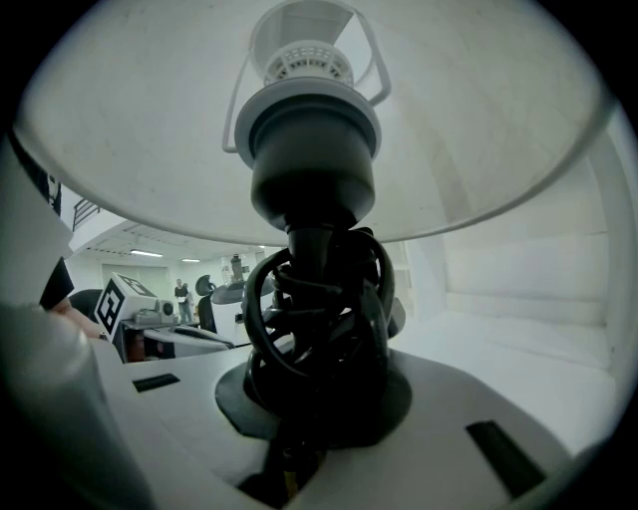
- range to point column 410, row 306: 747 millimeters
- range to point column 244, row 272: 1216 millimeters
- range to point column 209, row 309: 976 millimeters
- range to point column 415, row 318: 603 millimeters
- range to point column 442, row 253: 621 millimeters
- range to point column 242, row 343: 864 millimeters
